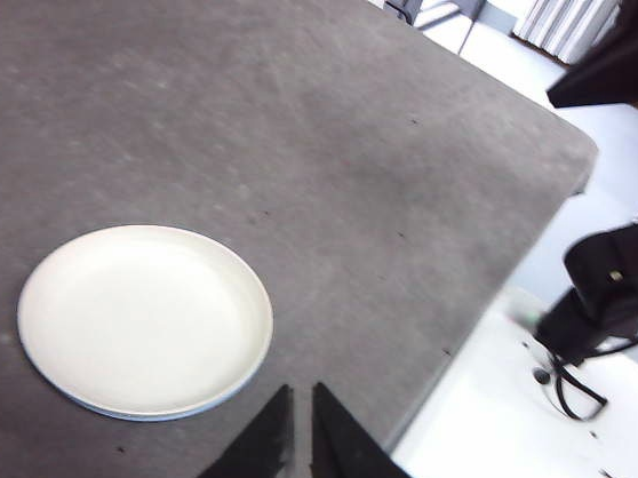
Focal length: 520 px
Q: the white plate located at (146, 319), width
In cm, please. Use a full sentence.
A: The physical width of the white plate located at (146, 319) comes out to 21.1 cm.
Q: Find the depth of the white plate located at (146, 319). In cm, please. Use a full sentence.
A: Seen from the camera, the white plate located at (146, 319) lies at a depth of 46.9 cm.
